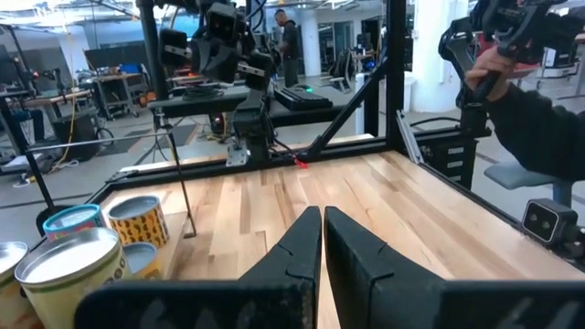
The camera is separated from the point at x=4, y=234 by 2.25 meters.
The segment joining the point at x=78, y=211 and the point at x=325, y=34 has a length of 4.69 meters.
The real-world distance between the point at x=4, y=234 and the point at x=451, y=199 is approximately 3.08 meters.
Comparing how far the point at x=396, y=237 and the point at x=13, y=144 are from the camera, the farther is the point at x=13, y=144.
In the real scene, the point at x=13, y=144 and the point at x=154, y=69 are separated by 4.05 meters, point to point.
